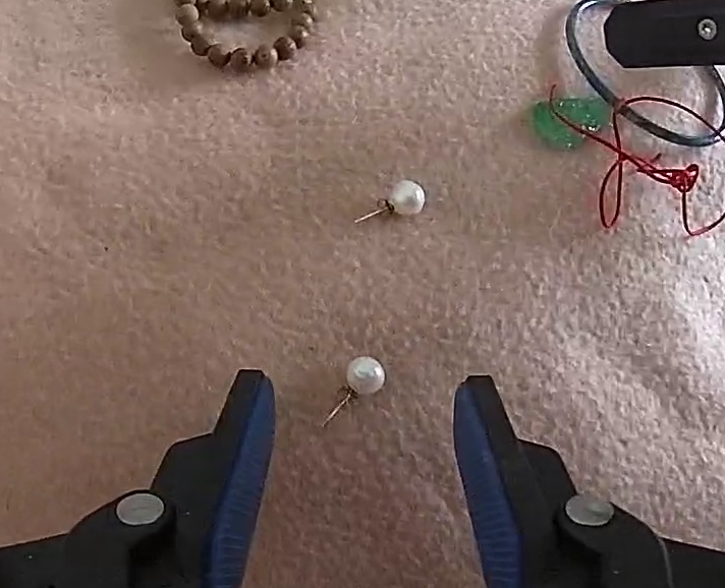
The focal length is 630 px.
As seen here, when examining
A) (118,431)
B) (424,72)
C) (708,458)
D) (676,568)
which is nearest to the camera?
(676,568)

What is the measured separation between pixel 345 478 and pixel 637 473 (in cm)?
7.3

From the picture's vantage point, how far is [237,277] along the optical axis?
0.474ft

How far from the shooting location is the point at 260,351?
0.456 ft

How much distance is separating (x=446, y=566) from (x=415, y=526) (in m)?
0.011

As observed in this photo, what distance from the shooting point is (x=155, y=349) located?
0.135 m

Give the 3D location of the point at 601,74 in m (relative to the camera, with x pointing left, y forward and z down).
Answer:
(-0.081, 0.191, -0.072)

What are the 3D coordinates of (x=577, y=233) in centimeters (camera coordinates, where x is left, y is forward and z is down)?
(-5.9, 16.6, -1.6)

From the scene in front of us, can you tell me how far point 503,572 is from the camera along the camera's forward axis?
79 millimetres

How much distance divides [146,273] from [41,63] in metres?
0.077

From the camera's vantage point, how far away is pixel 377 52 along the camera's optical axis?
17.7 centimetres

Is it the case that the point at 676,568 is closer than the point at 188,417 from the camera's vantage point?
Yes

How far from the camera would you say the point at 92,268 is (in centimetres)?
13.9

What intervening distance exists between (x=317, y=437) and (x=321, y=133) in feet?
0.260

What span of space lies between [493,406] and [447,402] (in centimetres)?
3.7

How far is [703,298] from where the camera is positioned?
166 millimetres

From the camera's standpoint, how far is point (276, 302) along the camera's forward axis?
0.472 feet

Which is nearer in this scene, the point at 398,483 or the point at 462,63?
the point at 398,483

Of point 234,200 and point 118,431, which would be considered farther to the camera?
point 234,200

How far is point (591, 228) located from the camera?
16.7 centimetres

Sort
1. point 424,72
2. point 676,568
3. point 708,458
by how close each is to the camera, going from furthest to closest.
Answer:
point 424,72, point 708,458, point 676,568

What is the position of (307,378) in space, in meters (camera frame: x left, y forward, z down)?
(0.012, 0.138, 0.019)
